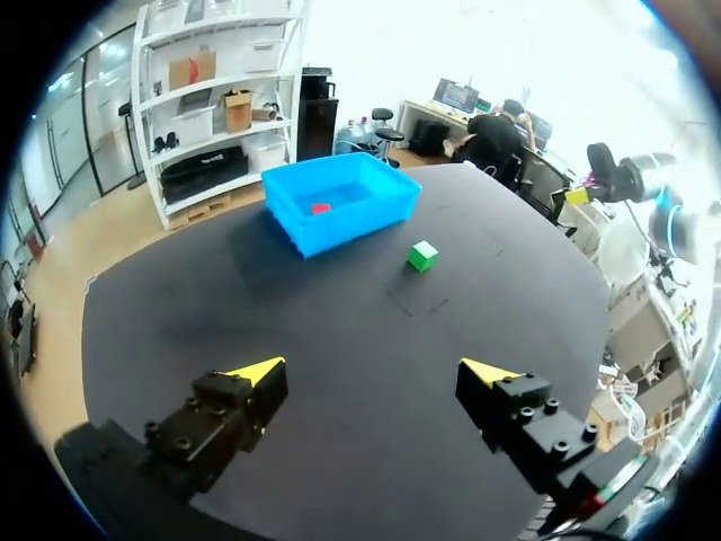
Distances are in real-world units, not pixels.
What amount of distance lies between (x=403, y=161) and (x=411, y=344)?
2.598 metres

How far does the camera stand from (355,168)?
0.463m

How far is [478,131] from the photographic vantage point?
143.9 cm

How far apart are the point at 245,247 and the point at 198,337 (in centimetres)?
15.7

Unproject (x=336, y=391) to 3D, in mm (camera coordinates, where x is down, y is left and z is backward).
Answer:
(118, 36, -220)

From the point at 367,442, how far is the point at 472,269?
307 mm

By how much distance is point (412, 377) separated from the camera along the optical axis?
243 mm

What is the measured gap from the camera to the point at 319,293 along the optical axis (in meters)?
0.296

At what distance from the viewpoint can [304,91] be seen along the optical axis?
144.9 cm

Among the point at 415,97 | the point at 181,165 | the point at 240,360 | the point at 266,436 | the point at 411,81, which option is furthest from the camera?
the point at 415,97

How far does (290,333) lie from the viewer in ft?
0.831

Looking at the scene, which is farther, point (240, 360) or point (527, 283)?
point (527, 283)

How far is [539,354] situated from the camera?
281mm

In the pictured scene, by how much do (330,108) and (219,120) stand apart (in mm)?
914

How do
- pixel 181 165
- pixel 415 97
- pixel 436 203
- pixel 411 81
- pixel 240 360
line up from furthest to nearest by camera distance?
1. pixel 415 97
2. pixel 411 81
3. pixel 181 165
4. pixel 436 203
5. pixel 240 360

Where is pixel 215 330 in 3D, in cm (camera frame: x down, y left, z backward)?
(6.5, 18.5, -23.3)

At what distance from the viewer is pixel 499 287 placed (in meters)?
0.359

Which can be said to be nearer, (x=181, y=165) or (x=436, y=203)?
(x=436, y=203)

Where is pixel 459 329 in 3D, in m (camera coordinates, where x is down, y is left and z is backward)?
(0.071, -0.116, -0.293)

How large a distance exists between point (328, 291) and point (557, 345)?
1.246 feet

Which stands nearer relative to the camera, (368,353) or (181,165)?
(368,353)

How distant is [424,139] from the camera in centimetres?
250.1

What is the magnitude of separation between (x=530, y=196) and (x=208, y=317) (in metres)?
1.786
